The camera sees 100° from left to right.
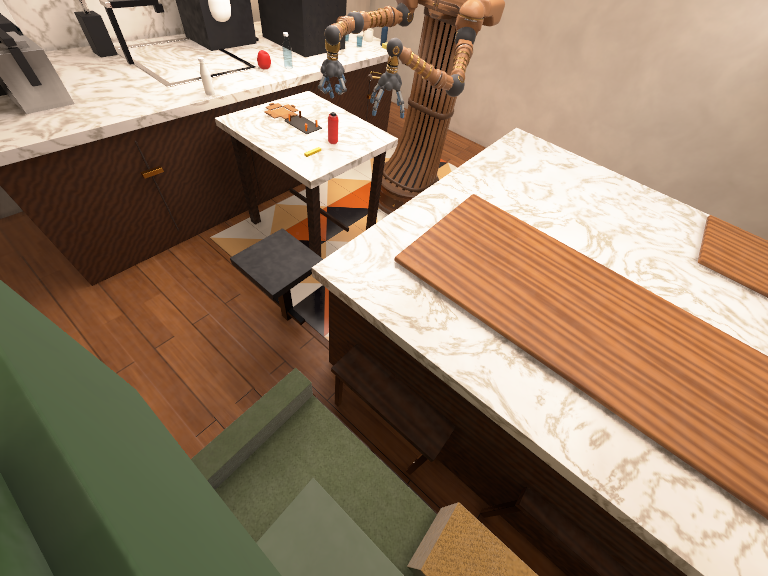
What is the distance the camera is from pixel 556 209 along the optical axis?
6.168 feet

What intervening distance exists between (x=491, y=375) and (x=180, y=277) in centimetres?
222.8

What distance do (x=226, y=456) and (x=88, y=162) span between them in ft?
6.050

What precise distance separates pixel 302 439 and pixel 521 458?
0.835 m

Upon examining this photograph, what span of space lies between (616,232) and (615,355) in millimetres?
901

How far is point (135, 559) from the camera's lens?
13.1 cm

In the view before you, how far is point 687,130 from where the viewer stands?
2.920m

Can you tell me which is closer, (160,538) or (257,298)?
(160,538)

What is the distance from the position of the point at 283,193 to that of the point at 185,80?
1103 millimetres

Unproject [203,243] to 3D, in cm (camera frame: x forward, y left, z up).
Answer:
(256.6, 142.7, 35.2)

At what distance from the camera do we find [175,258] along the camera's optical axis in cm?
243.9

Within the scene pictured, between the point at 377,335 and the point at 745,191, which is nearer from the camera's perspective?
the point at 377,335

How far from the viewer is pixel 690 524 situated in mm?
951

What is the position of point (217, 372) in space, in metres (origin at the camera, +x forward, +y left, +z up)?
(1.953, 1.002, -0.508)

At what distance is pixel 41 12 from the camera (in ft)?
6.759

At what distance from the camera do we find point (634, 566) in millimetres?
1155

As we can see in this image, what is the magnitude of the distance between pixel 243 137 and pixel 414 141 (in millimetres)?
1384

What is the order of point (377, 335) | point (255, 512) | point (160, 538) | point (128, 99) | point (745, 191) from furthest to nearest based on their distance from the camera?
point (745, 191)
point (128, 99)
point (377, 335)
point (255, 512)
point (160, 538)

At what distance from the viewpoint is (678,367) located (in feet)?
4.117

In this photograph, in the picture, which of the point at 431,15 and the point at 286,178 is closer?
the point at 431,15

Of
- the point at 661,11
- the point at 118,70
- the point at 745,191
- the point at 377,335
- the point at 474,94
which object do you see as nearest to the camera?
the point at 377,335

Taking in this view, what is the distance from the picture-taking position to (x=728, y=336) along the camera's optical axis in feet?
4.561

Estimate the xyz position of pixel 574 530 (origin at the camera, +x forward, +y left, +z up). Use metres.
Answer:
(1.256, -0.737, -0.939)
